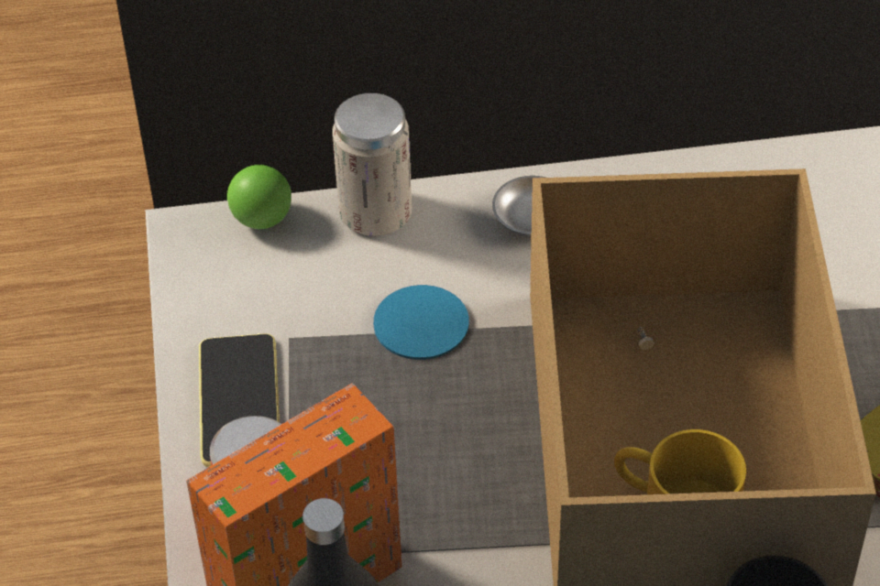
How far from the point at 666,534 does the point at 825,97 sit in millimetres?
948

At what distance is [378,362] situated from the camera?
1.96 metres

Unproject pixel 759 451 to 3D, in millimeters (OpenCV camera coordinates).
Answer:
(302, 150, 1874)

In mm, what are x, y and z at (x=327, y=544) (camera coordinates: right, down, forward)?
(-84, 187, 1476)

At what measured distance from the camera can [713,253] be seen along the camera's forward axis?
1963 millimetres

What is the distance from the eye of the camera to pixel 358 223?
2.06m

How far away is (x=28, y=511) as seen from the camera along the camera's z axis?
2649mm

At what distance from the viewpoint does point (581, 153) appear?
2.47 metres

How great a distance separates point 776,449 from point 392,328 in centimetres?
39.7

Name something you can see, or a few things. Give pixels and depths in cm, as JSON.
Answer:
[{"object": "ball", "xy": [258, 197], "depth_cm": 203.4}, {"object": "coaster", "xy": [421, 322], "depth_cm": 198.5}]

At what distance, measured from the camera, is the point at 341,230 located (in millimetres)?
2080

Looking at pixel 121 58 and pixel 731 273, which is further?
pixel 121 58

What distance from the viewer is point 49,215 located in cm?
301.3

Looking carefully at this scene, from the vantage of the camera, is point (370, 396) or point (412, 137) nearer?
point (370, 396)

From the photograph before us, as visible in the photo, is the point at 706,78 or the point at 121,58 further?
the point at 121,58

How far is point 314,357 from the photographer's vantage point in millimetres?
1962

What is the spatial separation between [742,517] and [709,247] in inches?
14.97

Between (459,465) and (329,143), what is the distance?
2.116 feet
